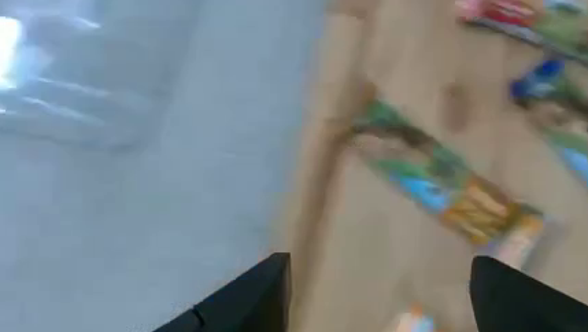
Query: What's the straight distance from the point at (420, 321) over to the point at (507, 13)? (Unit: cm) Just the number.
Result: 20.5
Query: Tell me which of the point at (469, 190) and the point at (507, 13) is more distant from the lens.
Result: point at (507, 13)
Query: Which one is farther, camera-wise: the point at (80, 63) or the point at (252, 310)?
Result: point at (80, 63)
Query: how far away is the point at (255, 137) from the point at (204, 133)
(Unit: cm) Just the number.
Result: 3.5
Query: Under 40 cm from the camera, the point at (420, 321)? Answer yes or no.
Result: Yes
Query: Range to the point at (204, 133)? (Unit: cm) Just the number.
Result: 31.0
Query: Find out if the point at (255, 137) is farther than 60 cm from the camera
Answer yes or no.
Result: No
